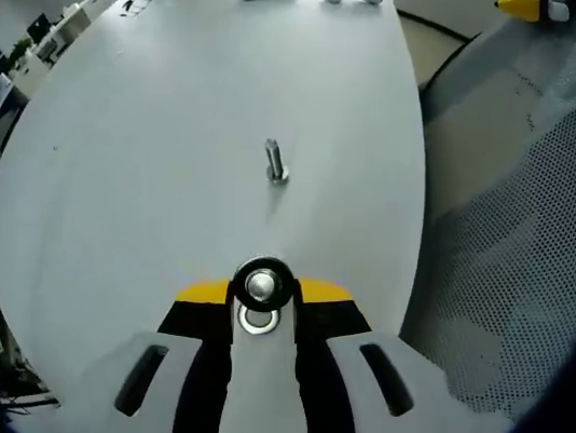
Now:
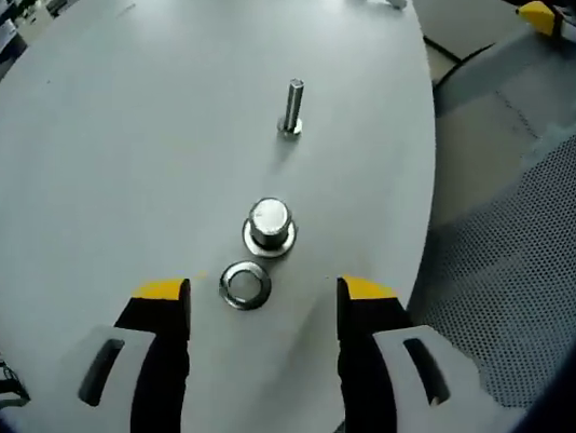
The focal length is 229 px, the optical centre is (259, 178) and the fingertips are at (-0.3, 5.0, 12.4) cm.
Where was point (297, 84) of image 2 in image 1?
[271, 145]
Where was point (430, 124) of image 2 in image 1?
[418, 132]
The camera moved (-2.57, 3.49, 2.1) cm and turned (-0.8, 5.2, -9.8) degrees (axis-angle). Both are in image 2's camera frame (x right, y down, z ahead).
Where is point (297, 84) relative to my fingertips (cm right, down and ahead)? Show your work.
Same point in image 1: (271, 145)
Lens distortion: too large to triangulate
Depth by eye ~ 13.8 cm
Right of the camera ~ 2.5 cm
Down from the camera ~ -6.1 cm
From the fingertips = (right, down, depth) - fingertips = (2.5, -6.1, 13.8) - (-0.3, 5.0, 12.4) = (2.8, -11.1, 1.4) cm
Between the fingers? no
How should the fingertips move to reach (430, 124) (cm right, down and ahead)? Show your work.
Same point in image 1: (418, 132)
Lens distortion: too large to triangulate
Depth by eye ~ 20.0 cm
Right of the camera ~ 19.4 cm
Down from the camera ~ -6.1 cm
From the fingertips = (right, down, depth) - fingertips = (19.4, -6.1, 20.0) - (-0.3, 5.0, 12.4) = (19.7, -11.1, 7.6) cm
Between the fingers? no
